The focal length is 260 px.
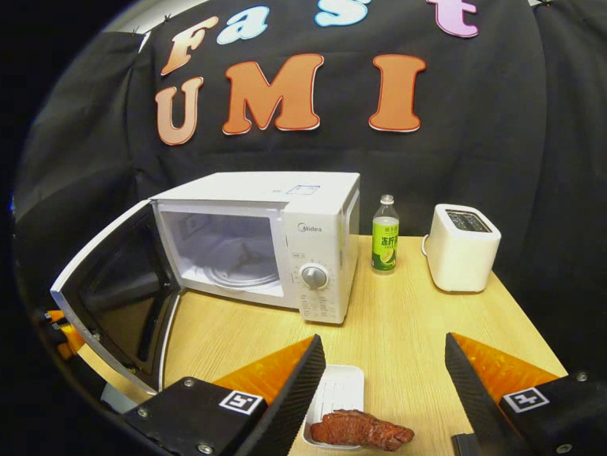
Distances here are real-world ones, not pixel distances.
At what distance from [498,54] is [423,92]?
0.33 meters

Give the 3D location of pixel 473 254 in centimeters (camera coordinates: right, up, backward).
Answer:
(30.1, -5.7, -37.5)

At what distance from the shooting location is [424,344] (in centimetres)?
31.4

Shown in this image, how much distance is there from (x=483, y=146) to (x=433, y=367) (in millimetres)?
695

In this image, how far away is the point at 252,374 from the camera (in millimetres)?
102

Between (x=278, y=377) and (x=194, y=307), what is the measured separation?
0.42m

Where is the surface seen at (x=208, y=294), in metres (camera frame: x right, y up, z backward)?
(-0.212, -0.153, -0.495)

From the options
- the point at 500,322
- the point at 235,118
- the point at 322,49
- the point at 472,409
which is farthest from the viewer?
the point at 235,118

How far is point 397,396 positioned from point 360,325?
157 mm

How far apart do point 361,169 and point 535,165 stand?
588 millimetres

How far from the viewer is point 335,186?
1.443 feet

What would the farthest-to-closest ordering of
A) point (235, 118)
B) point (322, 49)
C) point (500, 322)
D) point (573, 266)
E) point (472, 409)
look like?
point (235, 118) → point (322, 49) → point (573, 266) → point (500, 322) → point (472, 409)

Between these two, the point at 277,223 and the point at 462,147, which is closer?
the point at 277,223

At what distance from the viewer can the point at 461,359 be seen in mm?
90

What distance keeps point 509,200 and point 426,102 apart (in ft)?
1.49

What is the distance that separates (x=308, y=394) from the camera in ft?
0.34

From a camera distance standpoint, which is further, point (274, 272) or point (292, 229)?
point (274, 272)

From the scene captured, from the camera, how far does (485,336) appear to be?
294 millimetres

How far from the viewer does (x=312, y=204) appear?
0.33 metres

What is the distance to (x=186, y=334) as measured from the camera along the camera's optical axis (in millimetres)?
378

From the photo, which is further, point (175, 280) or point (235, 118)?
point (235, 118)

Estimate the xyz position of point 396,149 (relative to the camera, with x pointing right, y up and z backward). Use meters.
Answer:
(0.258, 0.263, -0.661)

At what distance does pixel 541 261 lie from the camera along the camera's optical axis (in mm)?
519
